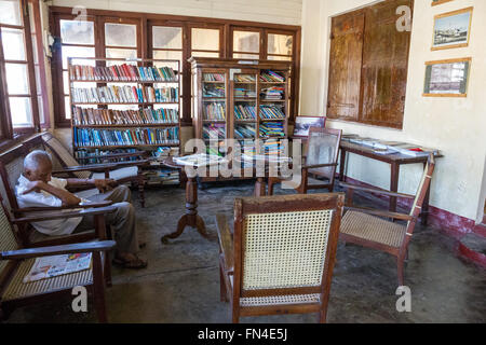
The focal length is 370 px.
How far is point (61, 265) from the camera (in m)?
2.13
